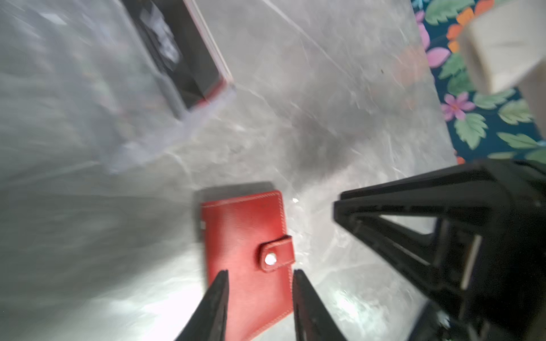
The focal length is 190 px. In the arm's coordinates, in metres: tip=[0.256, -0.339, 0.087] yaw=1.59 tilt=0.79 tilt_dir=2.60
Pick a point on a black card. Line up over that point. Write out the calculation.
Black card: pixel (183, 50)
Where the gripper would land: (221, 254)
Gap right in the image ~ -0.042 m
Gap up in the image ~ 0.122 m
Image right, in the arm's axes = (cos(yaw), sin(yaw)) = (cos(1.59), sin(1.59)) = (-0.019, 1.000)
Image up, in the arm's axes = (-sin(yaw), cos(yaw)) = (-1.000, -0.019)
Move = gap right * image right + gap up * image up = -0.042 * (-0.019, 1.000) + 0.122 * (-1.000, -0.019) = (-0.121, -0.044) m
New position = tip + move = (0.256, -0.339) + (-0.121, -0.044) = (0.135, -0.383) m
Length of the move = sqrt((-0.121)**2 + (-0.044)**2) = 0.129 m
Lined up before the move (within 0.02 m)? 0.129 >= 0.02, so no
